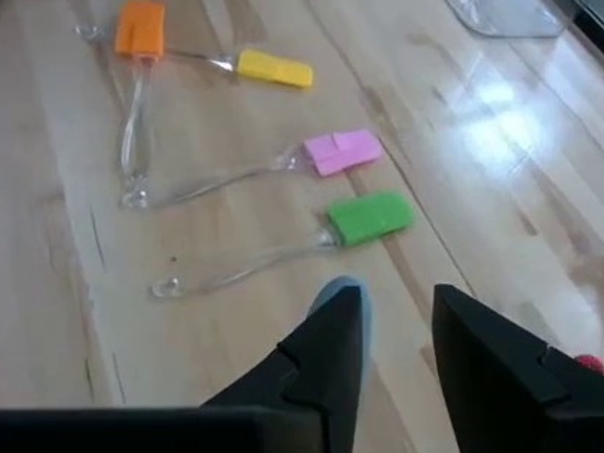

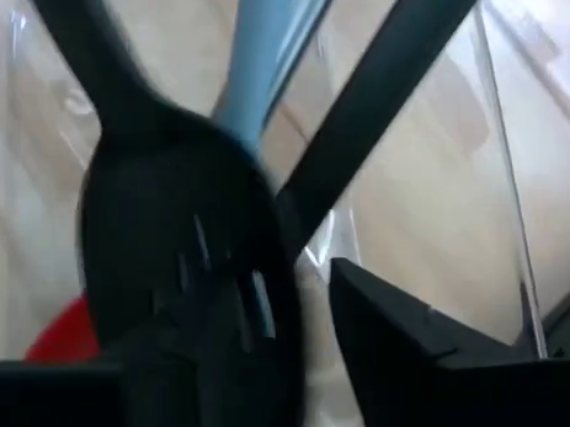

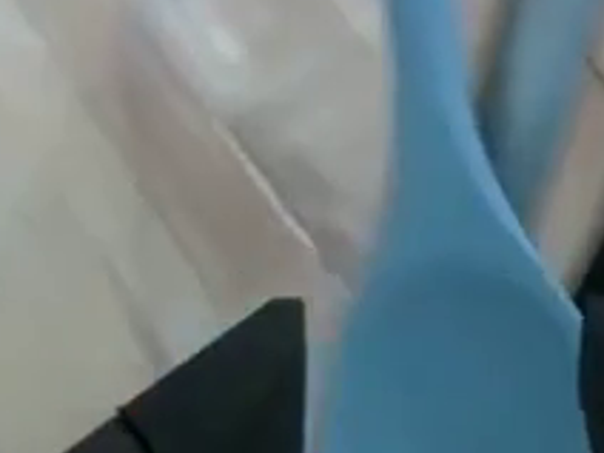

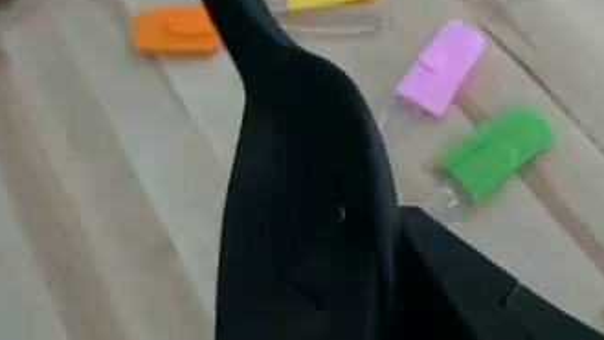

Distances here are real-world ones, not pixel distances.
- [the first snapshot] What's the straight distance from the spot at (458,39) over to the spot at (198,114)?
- 11.5 inches
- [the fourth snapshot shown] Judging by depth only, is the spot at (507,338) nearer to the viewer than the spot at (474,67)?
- yep
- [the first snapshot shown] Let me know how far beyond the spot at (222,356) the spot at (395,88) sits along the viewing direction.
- 6.1 inches
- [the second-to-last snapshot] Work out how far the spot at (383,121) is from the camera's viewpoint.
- 9.2 inches
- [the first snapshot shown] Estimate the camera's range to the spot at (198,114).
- 14.1 inches
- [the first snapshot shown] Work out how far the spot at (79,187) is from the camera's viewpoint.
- 12.2 inches
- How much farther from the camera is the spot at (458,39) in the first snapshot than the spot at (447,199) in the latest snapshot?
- 6.6 inches
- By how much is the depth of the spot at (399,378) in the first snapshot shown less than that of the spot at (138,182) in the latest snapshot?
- 3.7 inches
